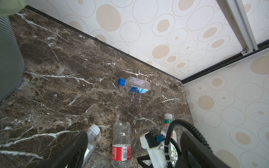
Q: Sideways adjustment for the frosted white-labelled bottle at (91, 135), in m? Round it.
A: Left: 0.11 meters.
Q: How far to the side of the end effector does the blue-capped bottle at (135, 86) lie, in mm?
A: Right: 15 millimeters.
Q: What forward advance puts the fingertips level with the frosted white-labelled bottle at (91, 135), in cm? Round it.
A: 12 centimeters.
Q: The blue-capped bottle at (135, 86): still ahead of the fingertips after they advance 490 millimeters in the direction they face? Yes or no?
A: No.
